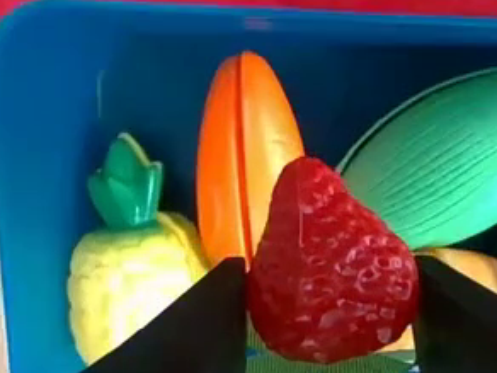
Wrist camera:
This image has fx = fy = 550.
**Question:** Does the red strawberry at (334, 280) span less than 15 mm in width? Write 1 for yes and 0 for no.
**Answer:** 0

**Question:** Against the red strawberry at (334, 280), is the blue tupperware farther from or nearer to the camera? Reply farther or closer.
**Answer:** farther

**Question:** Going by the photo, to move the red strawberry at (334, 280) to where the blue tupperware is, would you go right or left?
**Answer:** left

